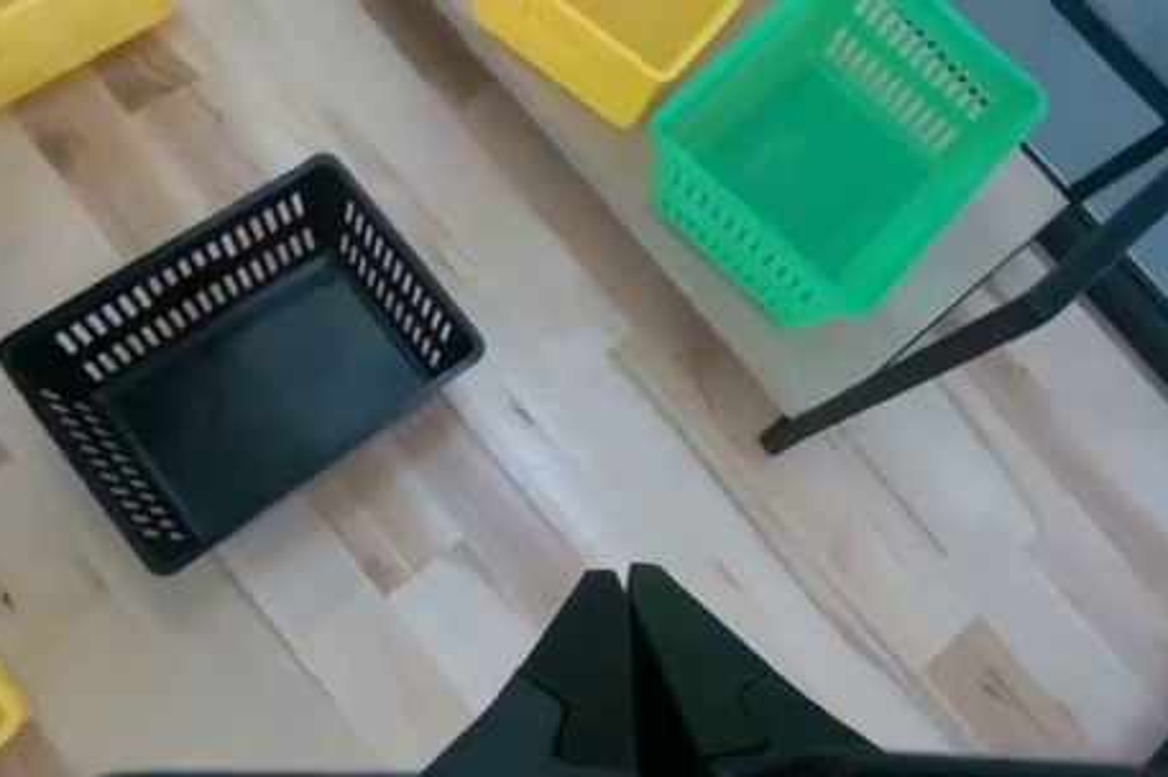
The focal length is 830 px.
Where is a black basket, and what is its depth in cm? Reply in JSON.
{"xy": [238, 346], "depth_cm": 37.8}
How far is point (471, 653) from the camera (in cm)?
36.7
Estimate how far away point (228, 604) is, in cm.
35.4
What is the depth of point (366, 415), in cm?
38.1
